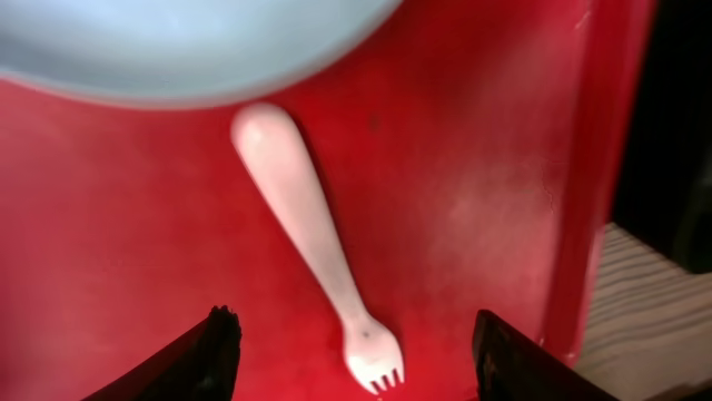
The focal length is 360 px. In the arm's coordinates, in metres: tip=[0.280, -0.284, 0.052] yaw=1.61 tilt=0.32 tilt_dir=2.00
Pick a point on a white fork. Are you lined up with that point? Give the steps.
White fork: at (306, 223)
Where the gripper would land: (315, 242)
Gap right in the picture ≈ -0.003 m
Gap up in the picture ≈ 0.009 m
Picture right, in the arm's axes = (cos(yaw), sin(yaw)) = (cos(1.61), sin(1.61)) = (-0.039, 0.999)
Picture up, in the arm's axes = (-sin(yaw), cos(yaw)) = (-0.999, -0.039)
Move = gap right × picture right + gap up × picture up = -0.003 × (-0.039, 0.999) + 0.009 × (-0.999, -0.039) = (-0.009, -0.003) m
New position = tip + move = (0.280, -0.284) + (-0.009, -0.003) = (0.271, -0.287) m
Length of the move = √((-0.009)² + (-0.003)²) = 0.009 m
Lined up (within 0.02 m)? 0.009 < 0.02, so yes
